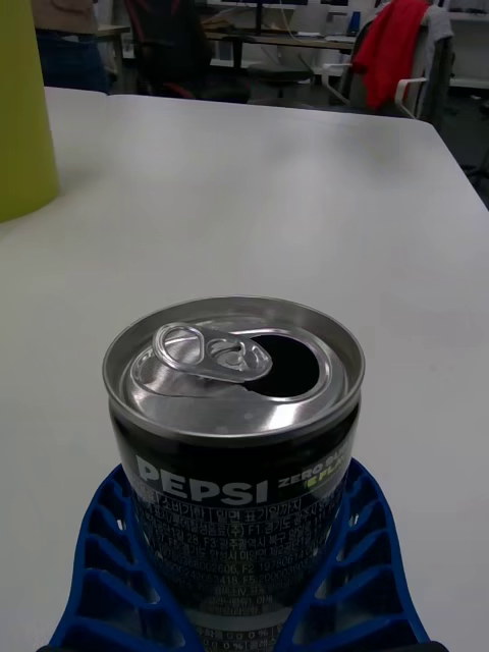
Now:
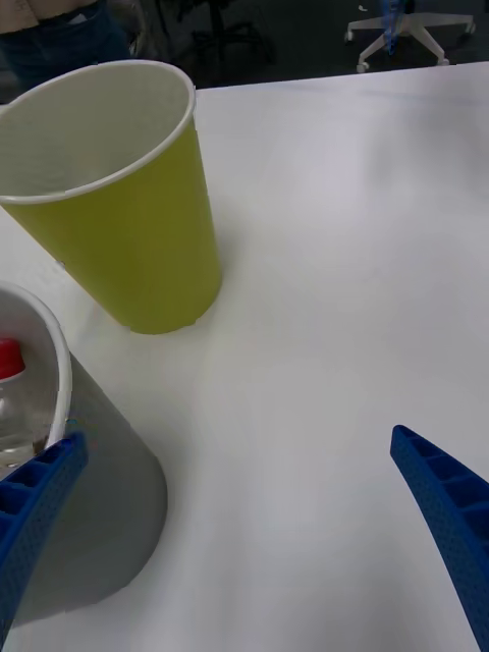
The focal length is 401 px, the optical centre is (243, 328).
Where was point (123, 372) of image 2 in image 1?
out of view
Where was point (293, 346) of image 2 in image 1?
[107, 261]
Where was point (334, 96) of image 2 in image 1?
[255, 112]
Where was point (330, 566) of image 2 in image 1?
out of view
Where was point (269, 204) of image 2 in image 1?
[150, 158]
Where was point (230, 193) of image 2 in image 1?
[112, 146]
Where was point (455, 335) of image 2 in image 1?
[331, 275]
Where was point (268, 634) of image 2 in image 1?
out of view
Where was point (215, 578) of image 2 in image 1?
out of view
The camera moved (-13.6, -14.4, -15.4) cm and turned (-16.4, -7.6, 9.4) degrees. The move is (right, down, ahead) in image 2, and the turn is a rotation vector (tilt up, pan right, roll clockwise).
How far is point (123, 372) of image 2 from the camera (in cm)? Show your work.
In image 1: out of view, so can't triangulate
Depth ≈ 46.9 cm
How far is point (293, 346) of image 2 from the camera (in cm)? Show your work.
In image 1: (107, 261)
Lens distortion: small
Without the rotation = (107, 261) rotated by (16.4, 7.6, -9.4) degrees = (136, 160)
Parallax in y = 160 − 346 = -186 px
Pixels from centre = 160 − 328 = -168 px
Depth = (focal length × move down − pixels from centre × move ahead) / parallax = (401 × (-14.4) − (-168) × (-15.4)) / (-186) = (-5774.4 − 2587.2) / (-186) = -8361.6 / (-186) = 45.0 cm
